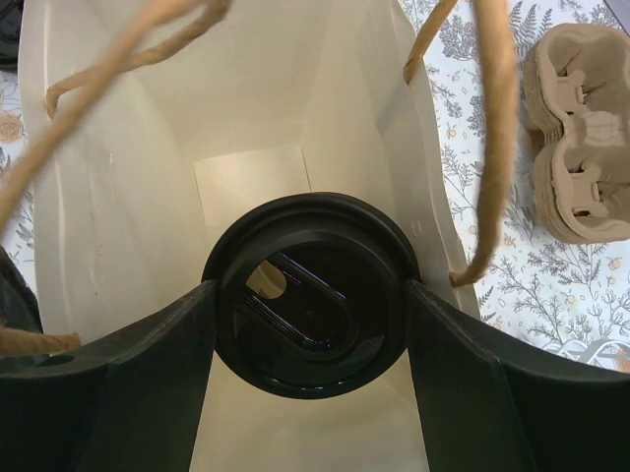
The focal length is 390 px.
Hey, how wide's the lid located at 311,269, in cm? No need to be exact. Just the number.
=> 8
